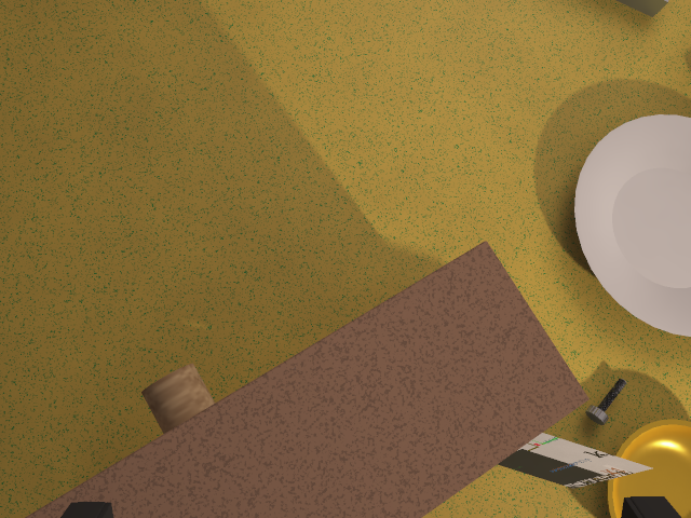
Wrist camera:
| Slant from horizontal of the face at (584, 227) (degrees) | 18° |
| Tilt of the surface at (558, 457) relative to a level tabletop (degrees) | 73° |
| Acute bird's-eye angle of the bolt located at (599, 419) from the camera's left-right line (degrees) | 47° |
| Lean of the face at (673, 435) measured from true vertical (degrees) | 44° |
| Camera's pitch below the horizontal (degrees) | 76° |
